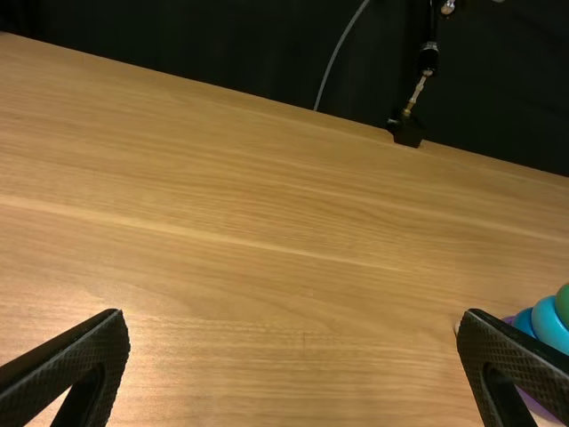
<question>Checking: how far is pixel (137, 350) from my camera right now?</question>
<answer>~21.5 cm</answer>
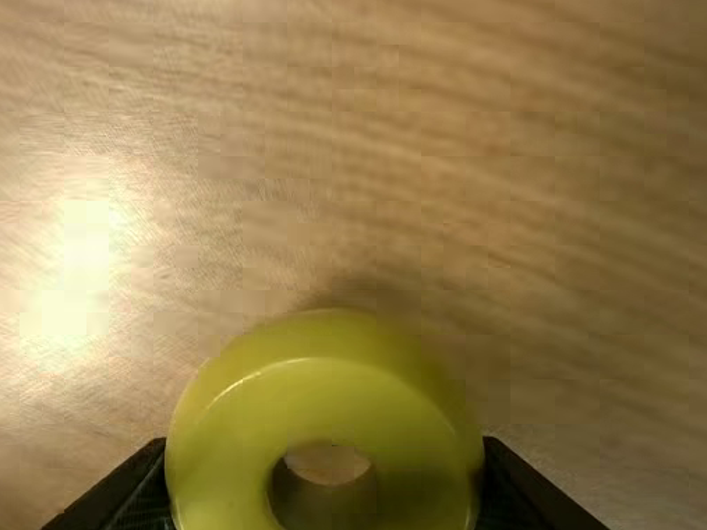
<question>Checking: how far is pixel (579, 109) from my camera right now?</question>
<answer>~10.3 cm</answer>
